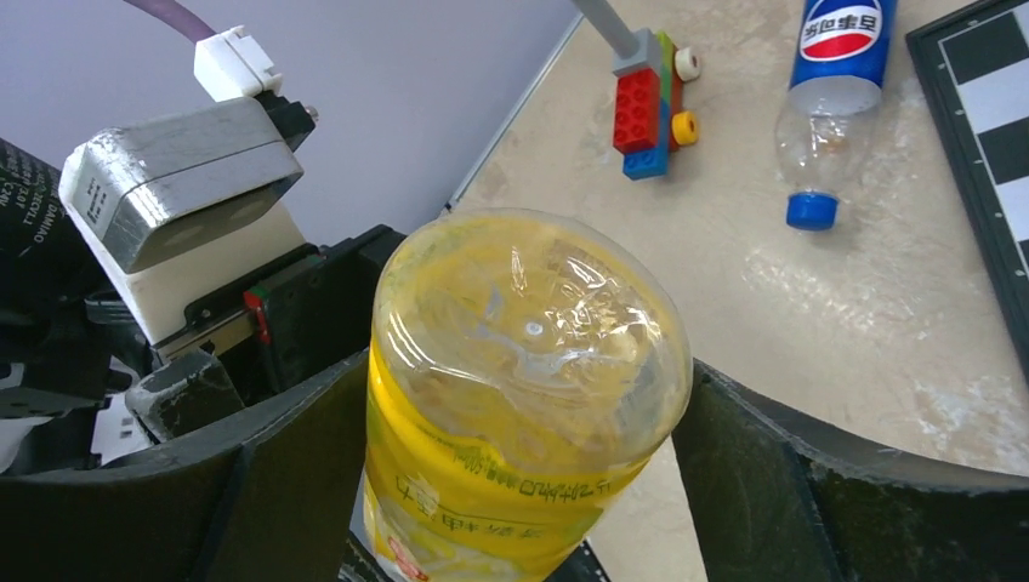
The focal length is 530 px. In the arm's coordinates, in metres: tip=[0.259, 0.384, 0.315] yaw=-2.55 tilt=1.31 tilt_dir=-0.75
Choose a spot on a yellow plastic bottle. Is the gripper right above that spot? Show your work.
Yellow plastic bottle: pixel (530, 370)
Going straight down, the gripper lands at: (805, 467)
Error right in the image ≈ 0.034 m (measured in the arm's xy plane; from this camera angle, the point appears left of the landing spot)
Error up in the image ≈ -0.007 m (measured in the arm's xy plane; from this camera angle, the point appears above the landing spot)
Image right, in the arm's axes = (cos(yaw), sin(yaw)) = (cos(-2.55), sin(-2.55)) = (-0.830, -0.558)
Image up, in the arm's axes = (-sin(yaw), cos(yaw)) = (0.558, -0.830)
Move = error right × image right + error up × image up = 0.034 × (-0.830, -0.558) + (-0.007) × (0.558, -0.830) = (-0.032, -0.013) m
Target = tip + move = (0.259, 0.384) + (-0.032, -0.013) = (0.227, 0.371) m
Length of the move = √((-0.032)² + (-0.013)²) = 0.035 m
Lined up (within 0.02 m)? 0.035 ≥ 0.02, so no
